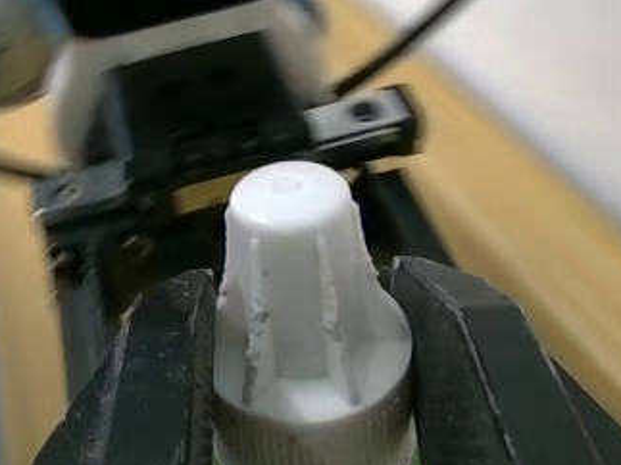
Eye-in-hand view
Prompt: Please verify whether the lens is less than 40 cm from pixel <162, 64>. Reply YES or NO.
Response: YES

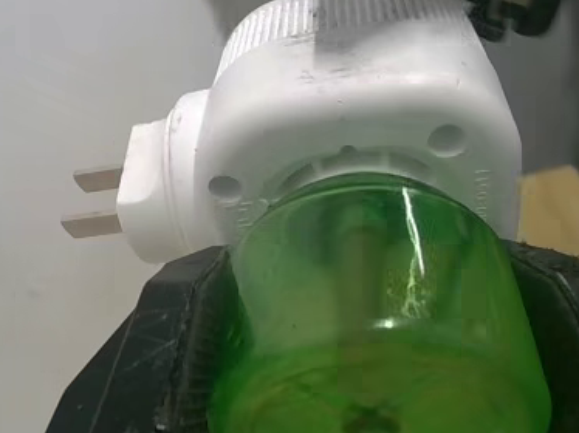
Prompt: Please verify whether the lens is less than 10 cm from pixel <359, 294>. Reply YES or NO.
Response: YES

